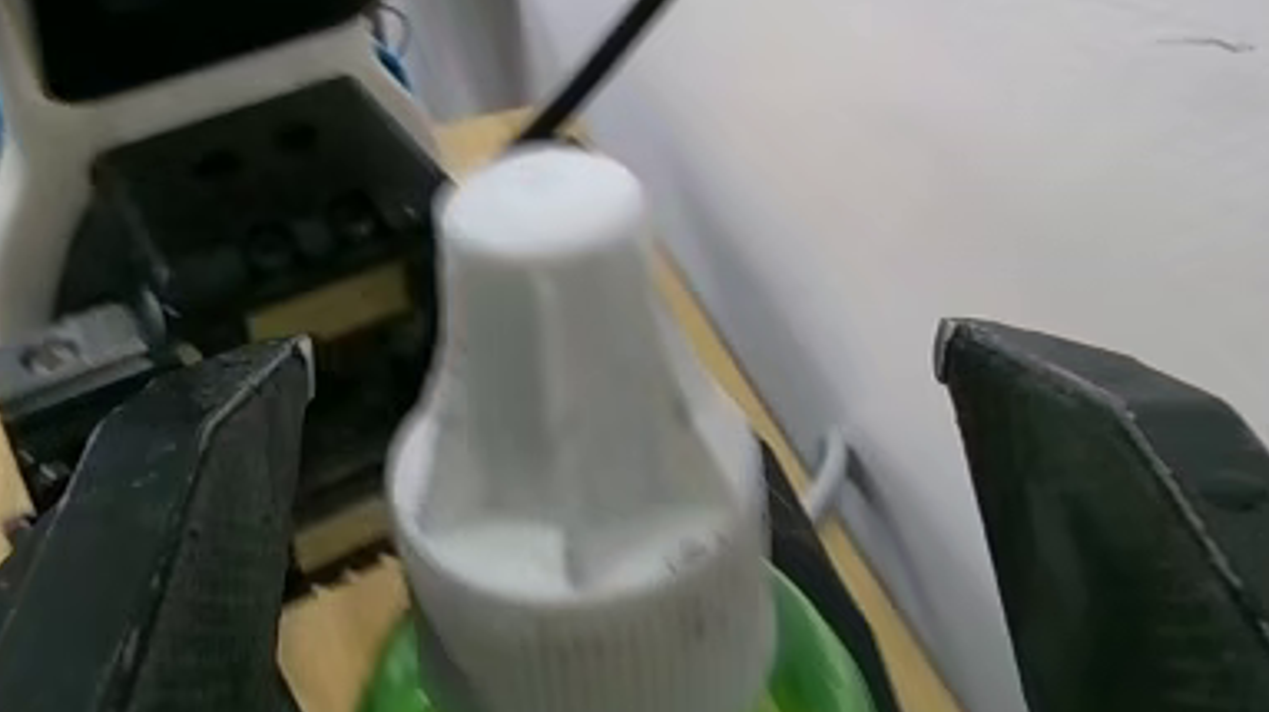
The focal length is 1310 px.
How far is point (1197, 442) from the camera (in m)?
0.075
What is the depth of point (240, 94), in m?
0.156
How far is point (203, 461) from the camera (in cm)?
7.8
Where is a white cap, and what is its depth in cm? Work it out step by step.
Pixel: (574, 478)
Opposite edges: (391, 494), (755, 442)
Apparent span = sqrt((755 - 391)^2 + (494 - 442)^2) = 368 px
True span ≈ 2.8 cm
Depth = focal length * true span / apparent span = 1310 * 2.8 / 368 = 10.0 cm
